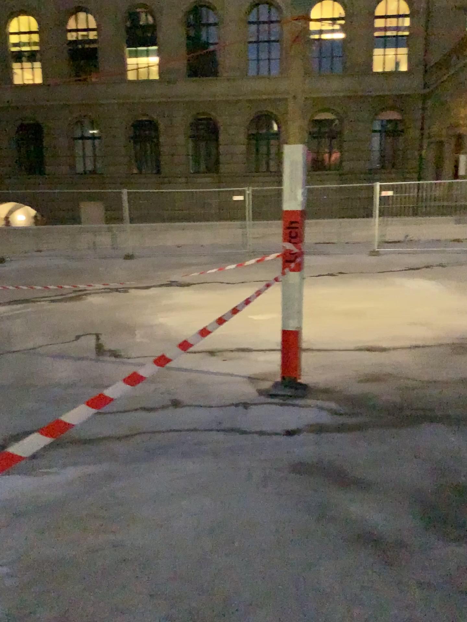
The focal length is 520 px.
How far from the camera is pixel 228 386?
14.6 feet

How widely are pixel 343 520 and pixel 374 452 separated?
2.53 feet

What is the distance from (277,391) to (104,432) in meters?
1.45

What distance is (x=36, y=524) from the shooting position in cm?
265

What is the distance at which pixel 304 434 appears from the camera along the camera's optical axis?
3.54 meters

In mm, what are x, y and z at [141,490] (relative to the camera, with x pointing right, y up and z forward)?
(-517, -1056, 2920)

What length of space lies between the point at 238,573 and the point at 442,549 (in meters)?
0.93

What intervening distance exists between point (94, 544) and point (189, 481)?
677 mm

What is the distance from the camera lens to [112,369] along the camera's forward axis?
16.1ft

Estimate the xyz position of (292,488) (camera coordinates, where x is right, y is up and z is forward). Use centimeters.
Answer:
(33, -103, 288)

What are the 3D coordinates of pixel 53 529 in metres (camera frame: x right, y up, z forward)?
(-0.90, -1.14, 2.61)

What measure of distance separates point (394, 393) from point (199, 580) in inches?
99.2

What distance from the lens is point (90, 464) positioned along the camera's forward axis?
323cm

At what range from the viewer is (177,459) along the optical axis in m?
3.27

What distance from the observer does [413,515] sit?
258cm

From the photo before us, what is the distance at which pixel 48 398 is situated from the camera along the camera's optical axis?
172 inches

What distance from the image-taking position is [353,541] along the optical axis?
241 cm
